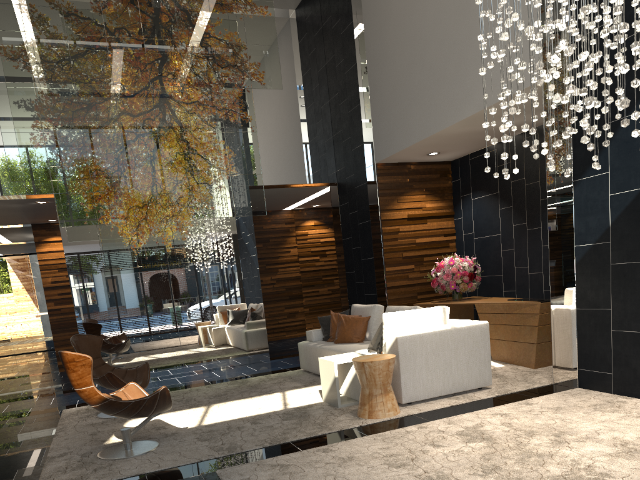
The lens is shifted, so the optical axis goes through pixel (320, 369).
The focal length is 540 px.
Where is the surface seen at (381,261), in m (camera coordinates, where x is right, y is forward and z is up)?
(0.92, 8.07, 1.62)

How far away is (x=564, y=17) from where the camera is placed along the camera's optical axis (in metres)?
3.58

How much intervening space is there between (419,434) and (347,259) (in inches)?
218

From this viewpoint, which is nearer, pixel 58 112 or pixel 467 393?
pixel 467 393

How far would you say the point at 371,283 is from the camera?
27.8 ft

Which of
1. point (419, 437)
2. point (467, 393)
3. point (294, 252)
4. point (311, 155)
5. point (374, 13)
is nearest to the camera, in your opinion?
point (419, 437)

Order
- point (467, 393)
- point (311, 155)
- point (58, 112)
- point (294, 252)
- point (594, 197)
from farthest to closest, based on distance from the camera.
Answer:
point (294, 252) → point (311, 155) → point (58, 112) → point (467, 393) → point (594, 197)

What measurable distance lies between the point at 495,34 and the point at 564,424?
390cm

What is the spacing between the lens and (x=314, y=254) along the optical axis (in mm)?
12103

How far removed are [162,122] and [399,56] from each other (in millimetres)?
3153

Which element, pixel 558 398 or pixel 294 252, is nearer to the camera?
pixel 558 398

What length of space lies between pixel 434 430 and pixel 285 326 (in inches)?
323

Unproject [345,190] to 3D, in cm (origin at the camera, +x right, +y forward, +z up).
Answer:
(42, 878, 292)

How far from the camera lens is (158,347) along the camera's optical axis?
325 inches

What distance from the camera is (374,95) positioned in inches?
296

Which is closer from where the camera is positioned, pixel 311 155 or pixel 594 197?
pixel 594 197

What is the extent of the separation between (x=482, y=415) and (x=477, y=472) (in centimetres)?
127

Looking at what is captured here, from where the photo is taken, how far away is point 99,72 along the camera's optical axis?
6.72 meters

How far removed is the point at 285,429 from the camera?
183 inches

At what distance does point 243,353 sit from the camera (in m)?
8.78

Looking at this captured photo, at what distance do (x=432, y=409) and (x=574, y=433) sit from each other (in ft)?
4.28

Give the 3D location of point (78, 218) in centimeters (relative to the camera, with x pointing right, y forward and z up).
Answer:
(-306, 682, 191)

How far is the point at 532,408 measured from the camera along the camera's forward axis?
4503 millimetres
